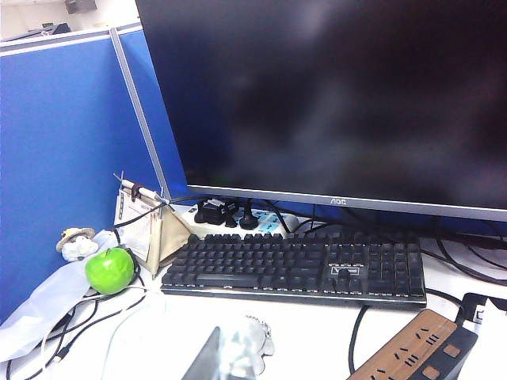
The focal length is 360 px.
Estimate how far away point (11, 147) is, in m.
0.650
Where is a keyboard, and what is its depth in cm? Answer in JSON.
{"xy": [351, 268], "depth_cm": 56.3}
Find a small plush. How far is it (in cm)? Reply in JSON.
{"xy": [76, 245], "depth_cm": 70.8}
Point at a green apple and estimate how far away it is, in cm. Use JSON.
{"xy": [109, 269], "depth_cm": 63.7}
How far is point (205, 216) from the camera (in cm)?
77.8
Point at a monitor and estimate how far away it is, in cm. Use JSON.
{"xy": [354, 103], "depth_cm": 46.6}
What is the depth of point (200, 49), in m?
0.539
